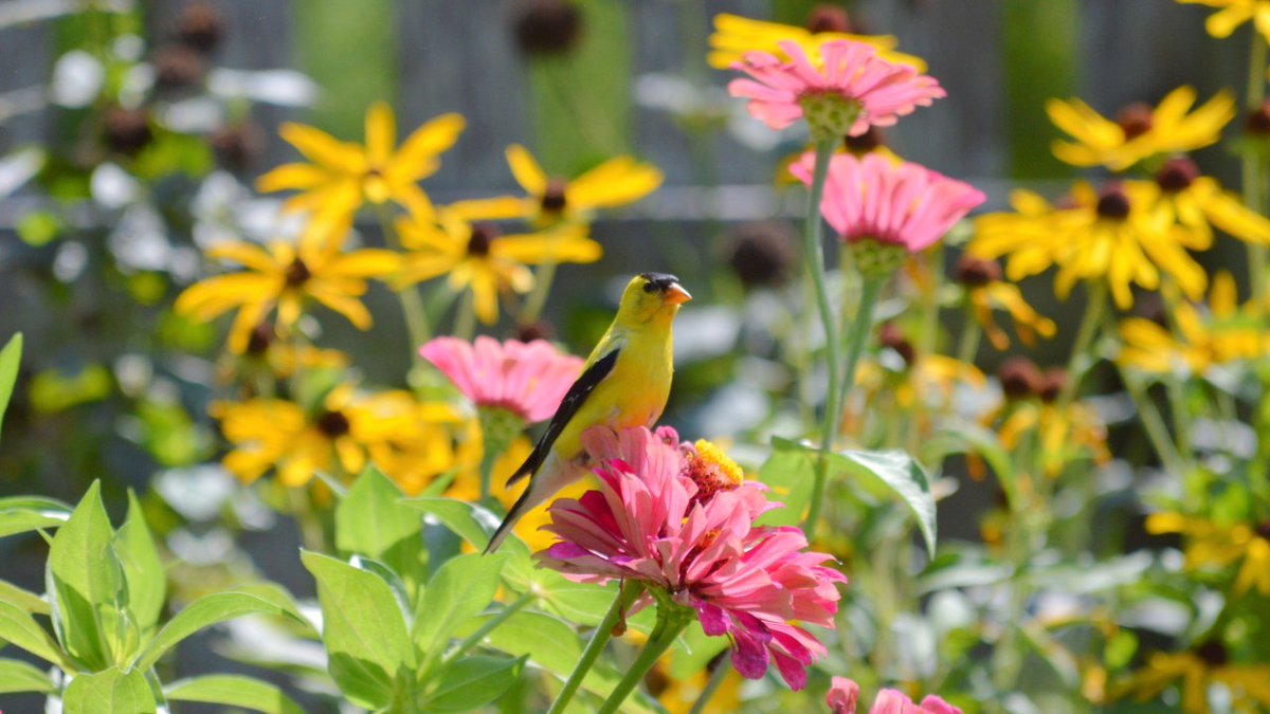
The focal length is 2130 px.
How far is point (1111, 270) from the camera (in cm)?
120.9
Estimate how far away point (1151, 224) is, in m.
1.19
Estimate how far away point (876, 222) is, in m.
0.84
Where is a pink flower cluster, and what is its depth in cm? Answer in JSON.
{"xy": [696, 547], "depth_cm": 65.2}
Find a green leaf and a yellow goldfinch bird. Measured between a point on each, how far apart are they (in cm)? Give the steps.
Green leaf: at (88, 586), depth ≈ 69.1 cm
Yellow goldfinch bird: at (608, 390), depth ≈ 81.2 cm
Difference across the image ≈ 17.8 cm
Depth difference = 81.2 - 69.1 = 12.1 cm
Distance = √(difference across the image² + depth difference²) = √(17.8² + 12.1²) = 21.5 cm
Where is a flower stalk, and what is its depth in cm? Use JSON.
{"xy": [826, 322], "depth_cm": 77.9}
